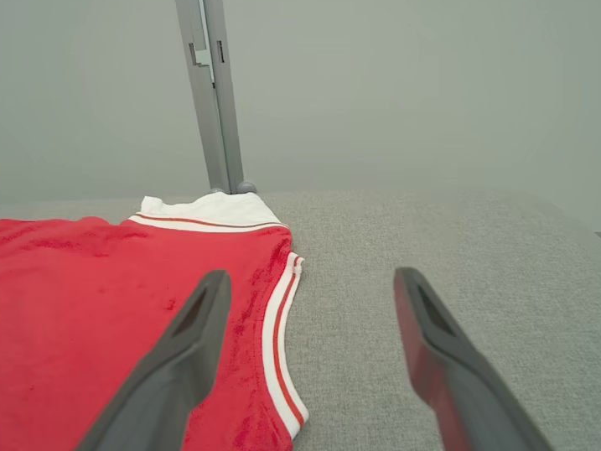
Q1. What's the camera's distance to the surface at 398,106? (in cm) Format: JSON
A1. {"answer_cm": 75.4}

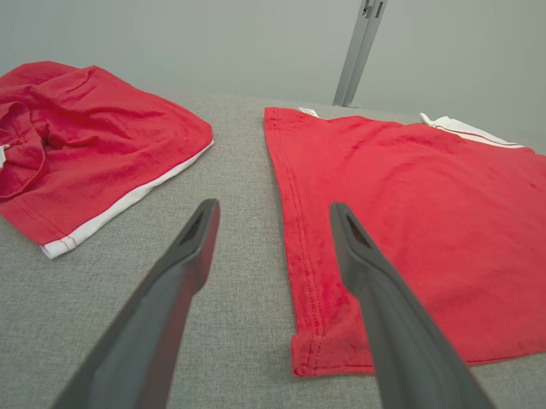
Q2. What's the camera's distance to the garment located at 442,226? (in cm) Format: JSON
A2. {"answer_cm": 25.8}

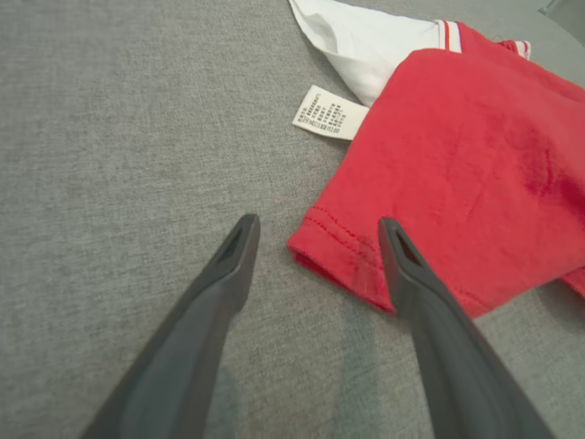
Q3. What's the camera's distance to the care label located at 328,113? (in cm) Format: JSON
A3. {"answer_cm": 14.0}

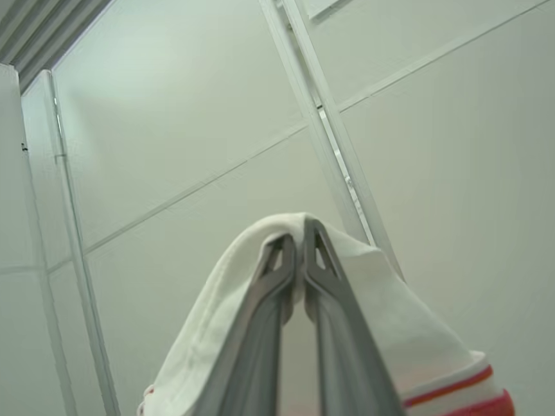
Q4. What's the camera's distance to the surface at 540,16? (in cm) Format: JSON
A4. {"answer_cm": 42.3}

